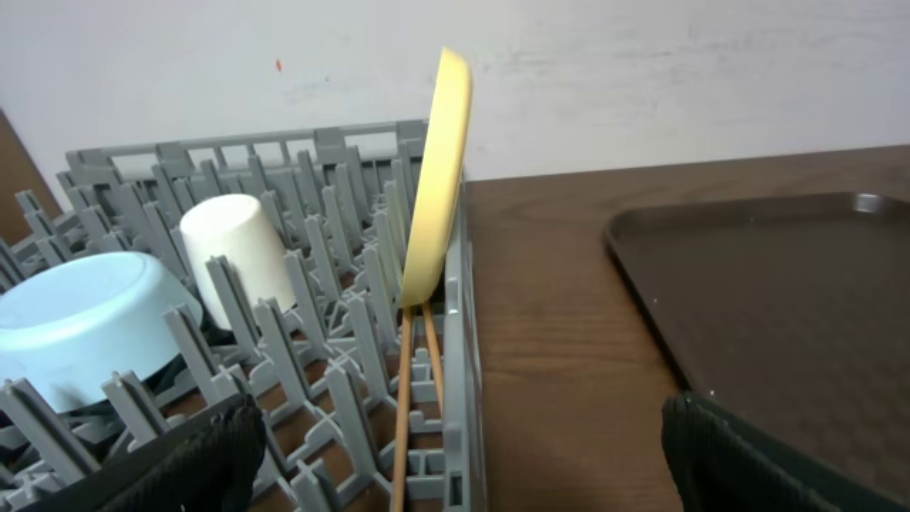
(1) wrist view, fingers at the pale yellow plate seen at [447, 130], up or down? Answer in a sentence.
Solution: Shift up, then it points at the pale yellow plate.
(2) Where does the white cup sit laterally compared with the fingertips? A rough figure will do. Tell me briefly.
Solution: Best guess: 16 cm to the left.
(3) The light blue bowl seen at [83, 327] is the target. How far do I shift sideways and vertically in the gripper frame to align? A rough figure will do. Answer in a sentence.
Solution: The alignment correction needed for the light blue bowl seen at [83, 327] in gripper coordinates is 21 cm to the left and 7 cm down.
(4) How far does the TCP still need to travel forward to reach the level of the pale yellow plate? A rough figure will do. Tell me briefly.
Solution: 18 cm forward.
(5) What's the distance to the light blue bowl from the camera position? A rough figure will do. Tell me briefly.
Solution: 25 cm.
